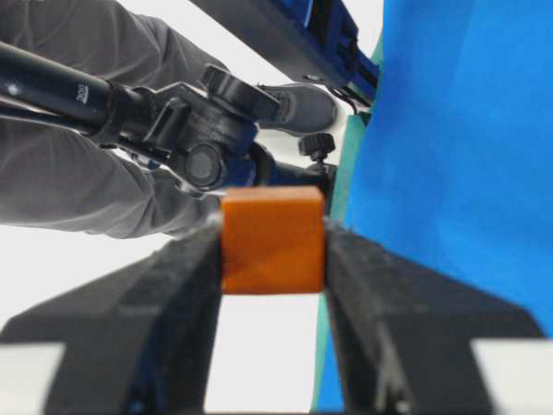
Relative to the camera, the blue cloth at (482, 123) sits at a depth of 38.3 cm.
In this photo, of pixel (245, 21) and the block at (270, 239), the one closer to the camera is the block at (270, 239).
When pixel (315, 223) and pixel (404, 129) are compared by camera distance, the farther is pixel (404, 129).
The distance from the camera to pixel (388, 164) is 39.2 cm.
The depth at pixel (514, 176) is 37.4 cm.
The camera sees pixel (59, 267) at a depth of 120.9 cm.
The distance of the block at (270, 239) from pixel (388, 164) is about 26.1 cm.
